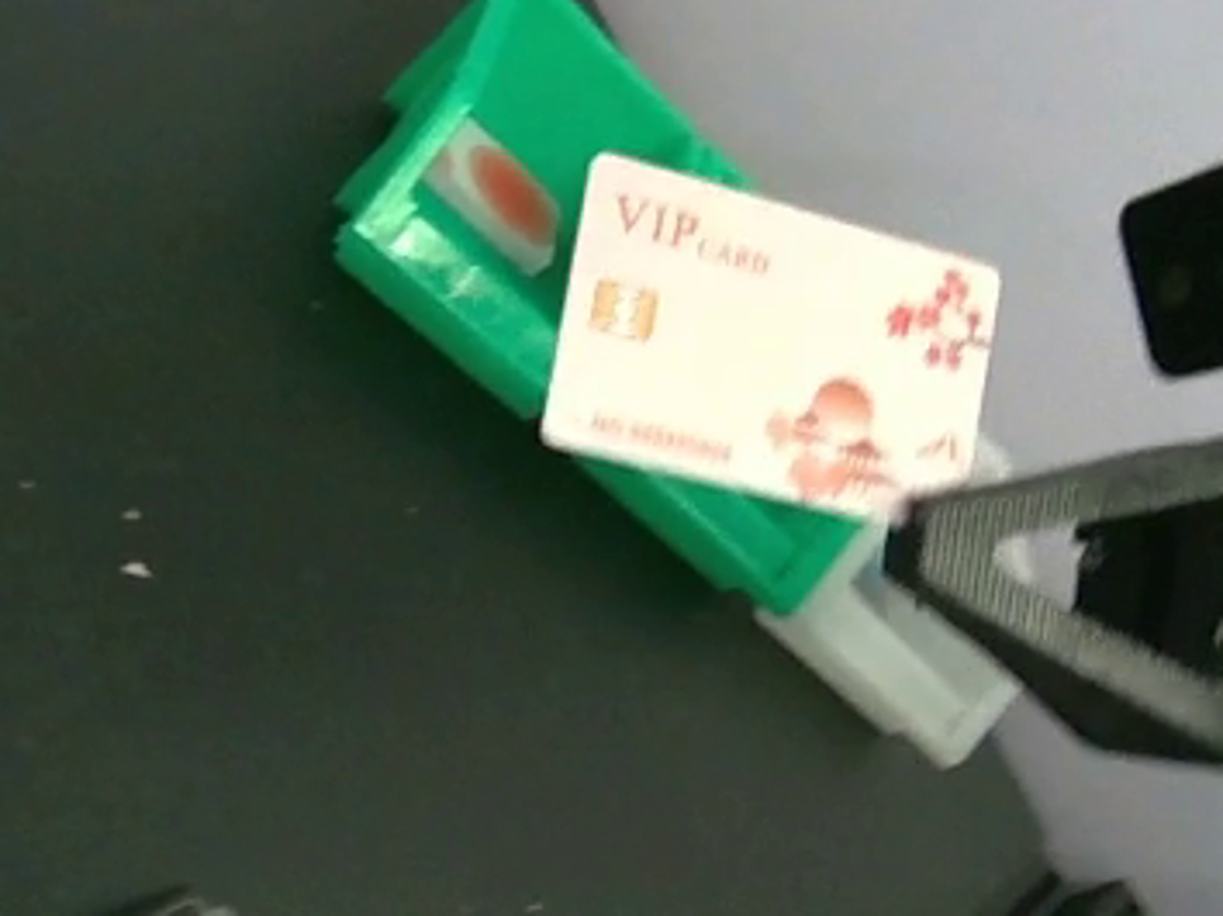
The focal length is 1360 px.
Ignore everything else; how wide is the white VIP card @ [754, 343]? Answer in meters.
Roughly 0.055 m

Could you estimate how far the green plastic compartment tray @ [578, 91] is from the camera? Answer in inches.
Roughly 23.4 in

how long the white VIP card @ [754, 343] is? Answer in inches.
Roughly 3.3 in

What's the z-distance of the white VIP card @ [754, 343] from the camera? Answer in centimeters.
Roughly 25.2 cm

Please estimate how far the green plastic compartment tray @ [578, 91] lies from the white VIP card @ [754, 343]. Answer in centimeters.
Roughly 38.6 cm

